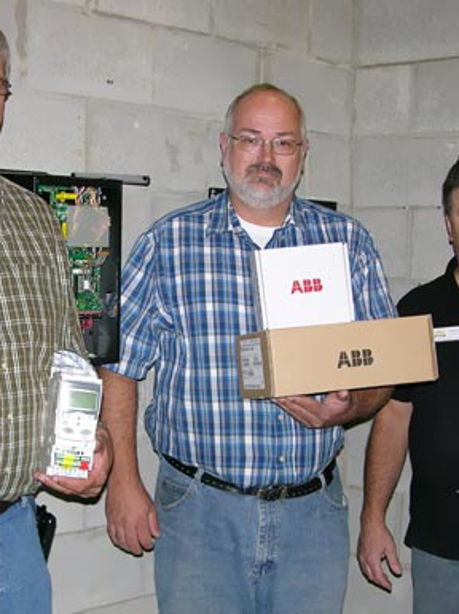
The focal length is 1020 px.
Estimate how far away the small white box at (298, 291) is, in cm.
251.4
